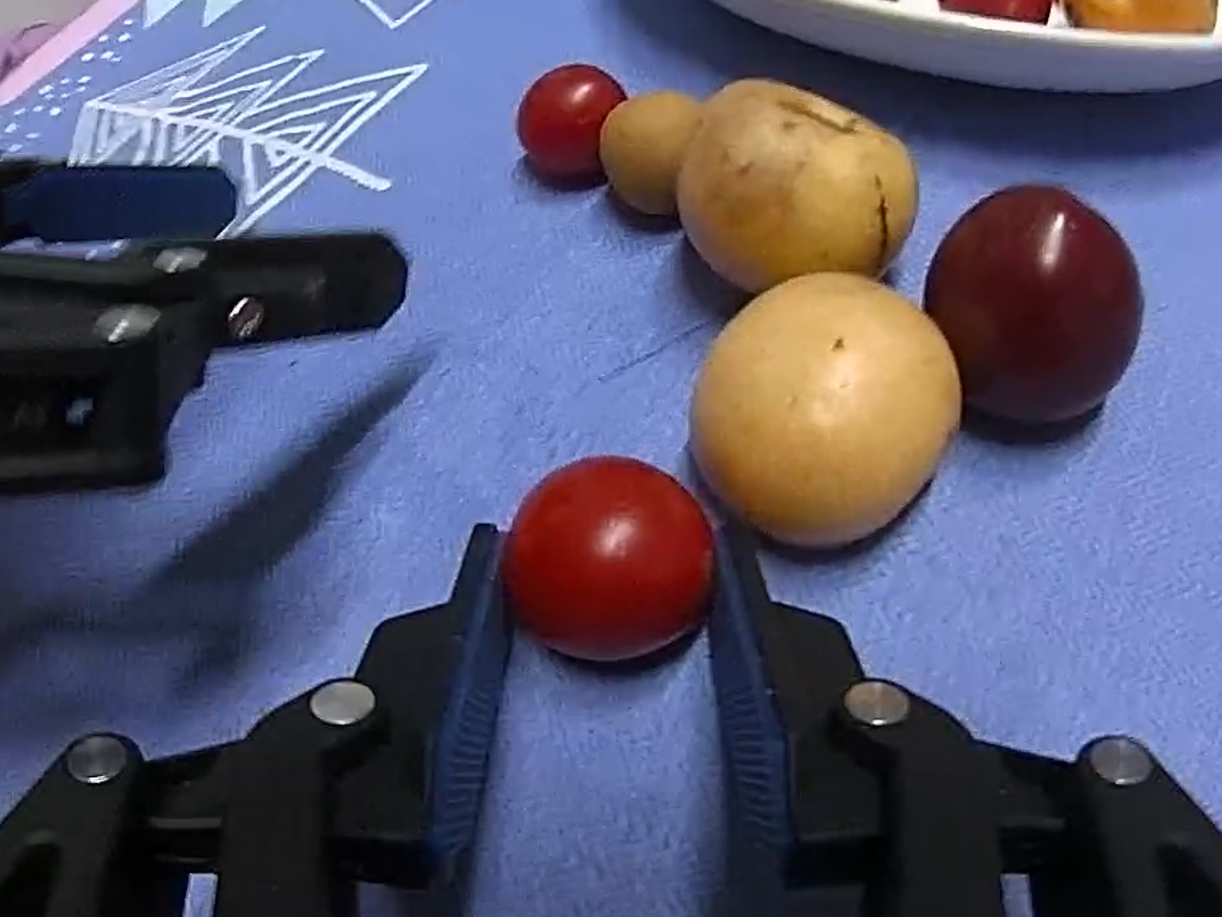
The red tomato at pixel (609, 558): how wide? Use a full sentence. Side to side, the width of the red tomato at pixel (609, 558) is about 30 mm.
